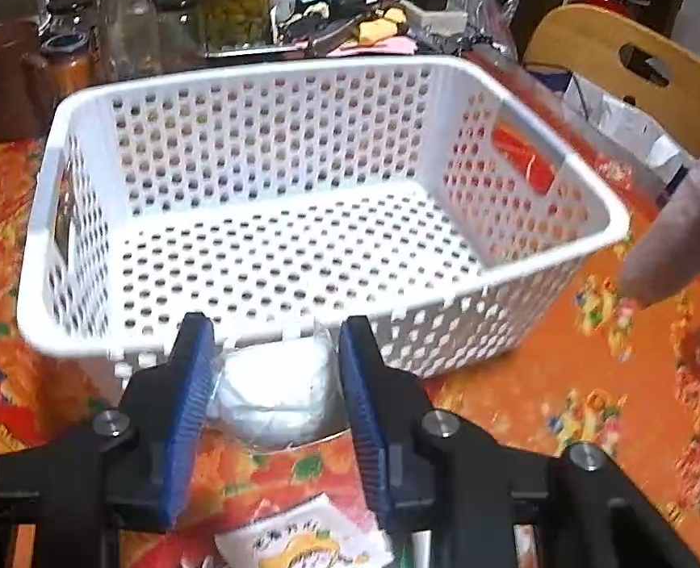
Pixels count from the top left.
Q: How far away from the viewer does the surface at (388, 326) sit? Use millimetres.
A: 210 mm
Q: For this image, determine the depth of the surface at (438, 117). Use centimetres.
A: 38.4 cm
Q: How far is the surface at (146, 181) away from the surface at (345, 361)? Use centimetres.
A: 28.7 cm
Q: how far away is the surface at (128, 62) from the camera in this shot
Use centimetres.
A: 43.7 cm
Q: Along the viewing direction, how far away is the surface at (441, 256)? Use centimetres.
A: 37.4 cm
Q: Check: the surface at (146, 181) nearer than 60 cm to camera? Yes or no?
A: yes
